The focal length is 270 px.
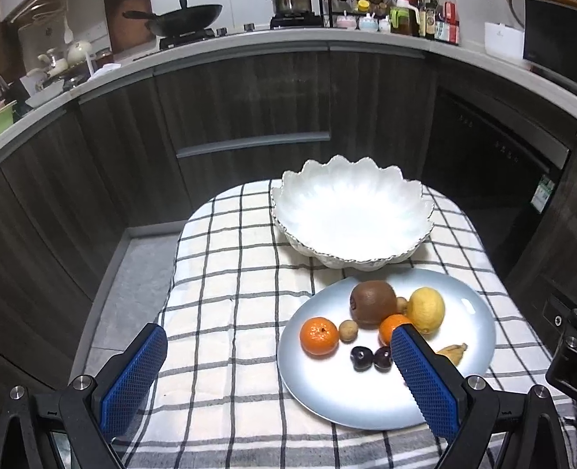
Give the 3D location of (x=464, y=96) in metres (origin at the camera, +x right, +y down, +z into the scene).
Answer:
(0.553, -0.437, 0.639)

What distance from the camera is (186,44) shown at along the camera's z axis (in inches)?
26.99

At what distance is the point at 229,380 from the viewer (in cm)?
29.8

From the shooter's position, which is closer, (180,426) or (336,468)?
(336,468)

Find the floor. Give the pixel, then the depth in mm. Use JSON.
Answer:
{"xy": [124, 296], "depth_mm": 986}

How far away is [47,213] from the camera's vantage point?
0.636m

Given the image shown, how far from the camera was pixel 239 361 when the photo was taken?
319mm

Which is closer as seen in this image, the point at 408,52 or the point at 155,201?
the point at 408,52

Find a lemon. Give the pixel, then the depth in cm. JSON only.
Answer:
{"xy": [425, 308], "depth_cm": 30.0}

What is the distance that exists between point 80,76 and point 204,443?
5.223ft

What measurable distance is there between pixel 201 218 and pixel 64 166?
2.293 feet

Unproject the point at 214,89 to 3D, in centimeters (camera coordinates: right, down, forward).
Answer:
(-24.7, -49.7, 80.7)

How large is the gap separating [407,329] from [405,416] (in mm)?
227

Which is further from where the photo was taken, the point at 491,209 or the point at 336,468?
the point at 491,209

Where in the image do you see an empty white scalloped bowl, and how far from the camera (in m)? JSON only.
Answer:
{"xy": [350, 211], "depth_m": 0.520}

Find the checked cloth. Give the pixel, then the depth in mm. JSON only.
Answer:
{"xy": [229, 300], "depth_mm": 392}

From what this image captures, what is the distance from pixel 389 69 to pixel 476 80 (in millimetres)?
321

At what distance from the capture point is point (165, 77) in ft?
2.442

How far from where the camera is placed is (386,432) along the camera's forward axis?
0.774 feet

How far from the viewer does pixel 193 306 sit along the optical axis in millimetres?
386

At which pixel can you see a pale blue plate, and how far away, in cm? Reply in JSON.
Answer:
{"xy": [471, 315], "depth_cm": 32.5}

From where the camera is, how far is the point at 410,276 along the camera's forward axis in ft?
1.258

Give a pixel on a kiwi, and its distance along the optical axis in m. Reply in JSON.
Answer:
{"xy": [372, 303], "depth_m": 0.321}
